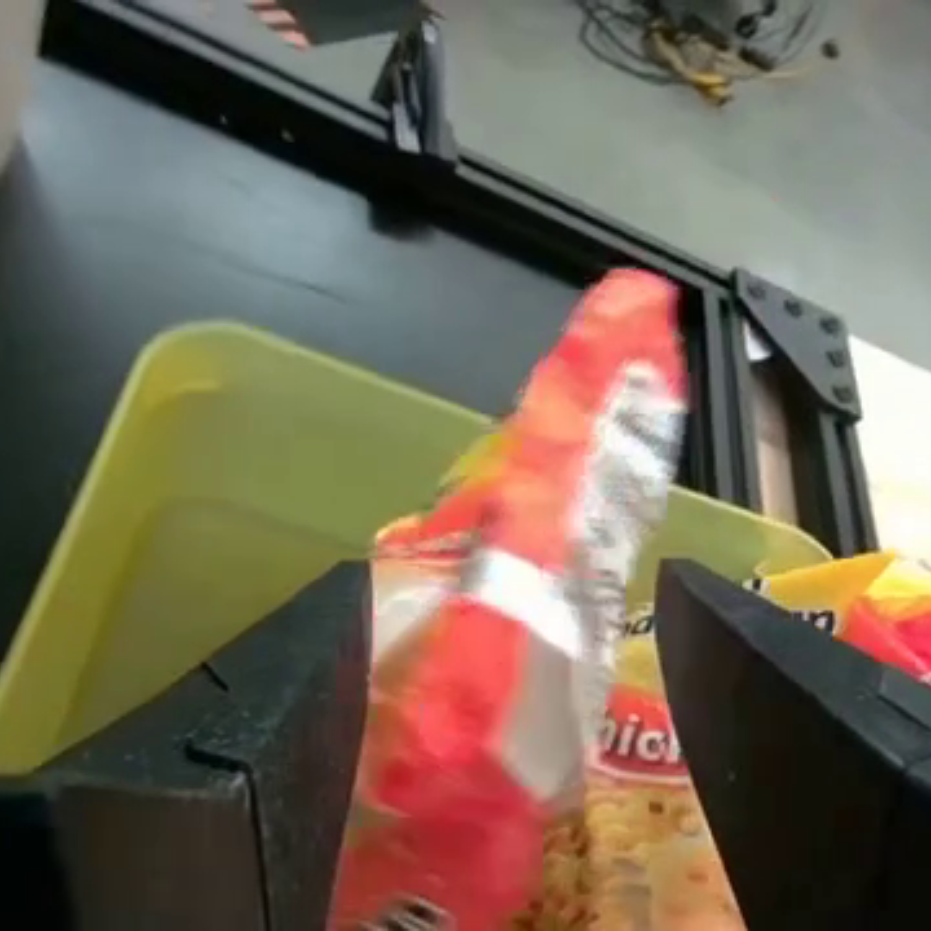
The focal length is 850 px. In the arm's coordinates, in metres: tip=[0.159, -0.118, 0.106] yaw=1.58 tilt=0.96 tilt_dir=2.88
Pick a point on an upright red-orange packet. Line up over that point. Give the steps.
Upright red-orange packet: pixel (536, 621)
Spot straight below the gripper: (524, 613)
Gap right in the image: about 0.001 m
Gap up in the image: about -0.001 m
Image right, in the arm's axes = (cos(yaw), sin(yaw)) = (cos(1.58), sin(1.58)) = (-0.009, 1.000)
Image up, in the arm's axes = (-sin(yaw), cos(yaw)) = (-1.000, -0.009)
Move = gap right * image right + gap up * image up = 0.001 * (-0.009, 1.000) + (-0.001) * (-1.000, -0.009) = (0.001, 0.001) m
Target = tip + move = (0.159, -0.118) + (0.001, 0.001) = (0.160, -0.117) m
Distance to move = sqrt(0.001^2 + 0.001^2) = 0.001 m
Lined up before the move (within 0.02 m)? 0.001 < 0.02, so yes
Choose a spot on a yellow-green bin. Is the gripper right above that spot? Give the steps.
Yellow-green bin: pixel (174, 492)
Spot straight below the gripper: (524, 613)
Gap right in the image: about -0.046 m
Gap up in the image: about 0.068 m
Image right, in the arm's axes = (cos(yaw), sin(yaw)) = (cos(1.58), sin(1.58)) = (-0.009, 1.000)
Image up, in the arm's axes = (-sin(yaw), cos(yaw)) = (-1.000, -0.009)
Move = gap right * image right + gap up * image up = -0.046 * (-0.009, 1.000) + 0.068 * (-1.000, -0.009) = (-0.068, -0.047) m
Target = tip + move = (0.159, -0.118) + (-0.068, -0.047) = (0.091, -0.165) m
Distance to move = sqrt((-0.068)^2 + (-0.047)^2) = 0.083 m
Lined up (within 0.02 m)? 0.083 >= 0.02, so no
